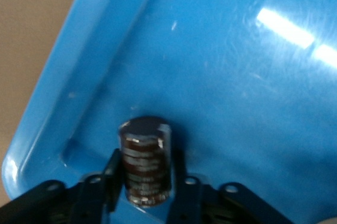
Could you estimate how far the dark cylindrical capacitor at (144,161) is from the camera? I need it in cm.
12.8 centimeters, roughly.

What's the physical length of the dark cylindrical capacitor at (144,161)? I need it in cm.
I make the dark cylindrical capacitor at (144,161) about 5.3 centimeters.

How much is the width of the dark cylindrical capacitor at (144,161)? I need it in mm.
Close to 28 millimeters.

